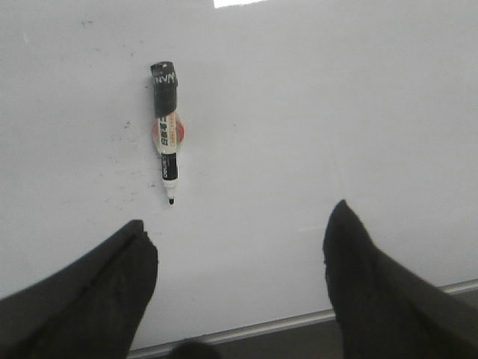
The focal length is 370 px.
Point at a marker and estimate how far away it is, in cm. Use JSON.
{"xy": [165, 80], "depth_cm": 30.4}
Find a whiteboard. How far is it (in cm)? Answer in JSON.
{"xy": [314, 104], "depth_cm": 36.2}
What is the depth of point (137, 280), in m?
0.10
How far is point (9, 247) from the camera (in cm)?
37.8
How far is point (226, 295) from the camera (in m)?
0.44
